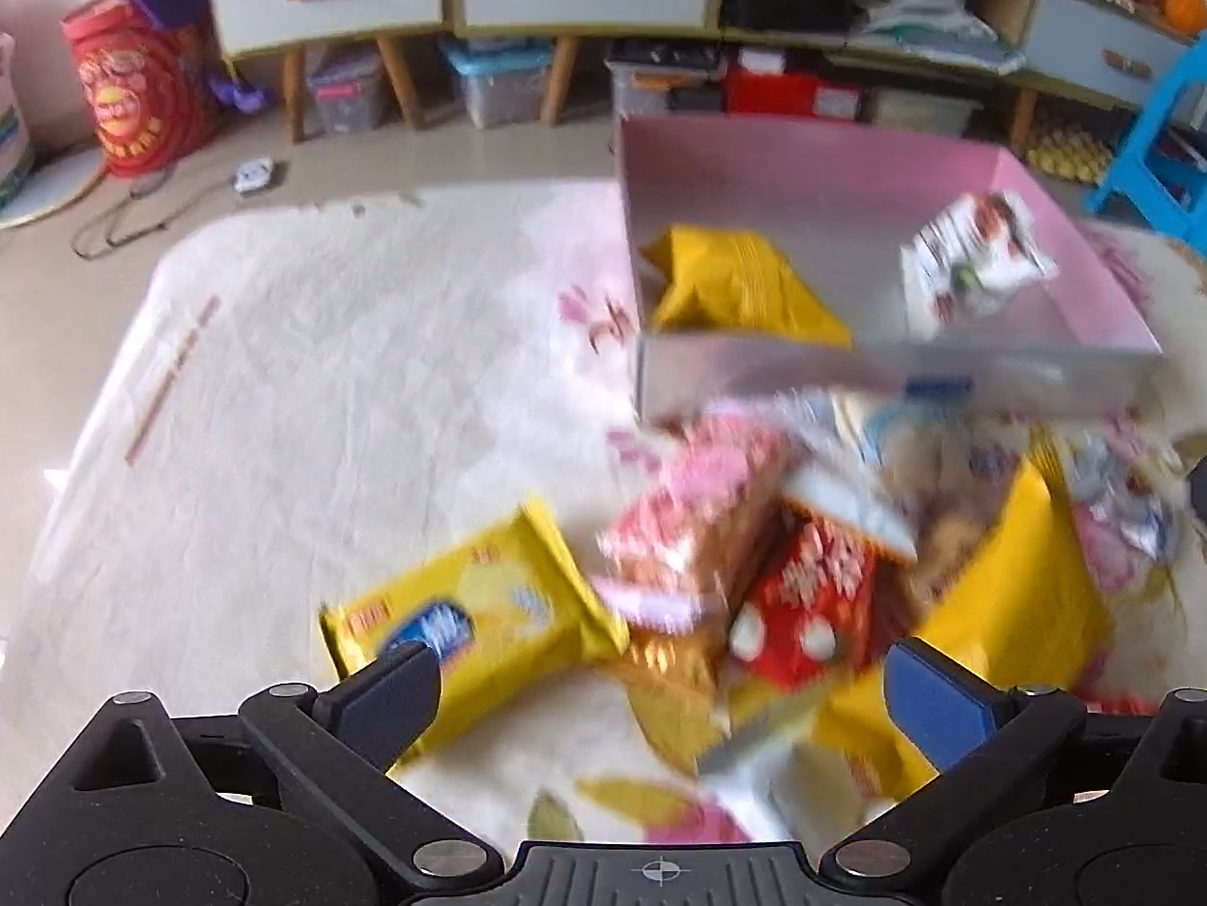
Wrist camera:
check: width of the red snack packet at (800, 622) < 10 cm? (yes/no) Yes.
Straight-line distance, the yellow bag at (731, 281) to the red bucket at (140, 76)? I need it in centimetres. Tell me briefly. ~126.3 cm
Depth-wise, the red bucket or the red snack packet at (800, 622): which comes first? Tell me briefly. Closer: the red snack packet
